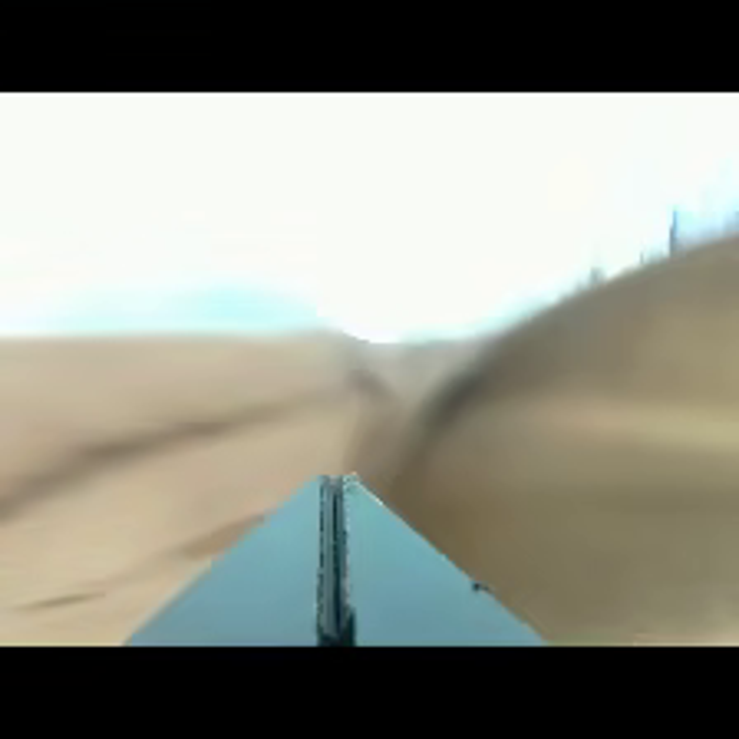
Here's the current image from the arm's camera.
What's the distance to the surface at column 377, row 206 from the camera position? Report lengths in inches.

approx. 13.4 inches

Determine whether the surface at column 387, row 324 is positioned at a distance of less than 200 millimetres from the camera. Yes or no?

no

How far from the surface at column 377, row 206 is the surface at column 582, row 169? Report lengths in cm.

approx. 17.2 centimetres

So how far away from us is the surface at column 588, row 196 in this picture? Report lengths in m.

approx. 0.463 metres

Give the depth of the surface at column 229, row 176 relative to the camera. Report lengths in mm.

approx. 283 millimetres

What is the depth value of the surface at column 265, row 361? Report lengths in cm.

approx. 31.2 centimetres

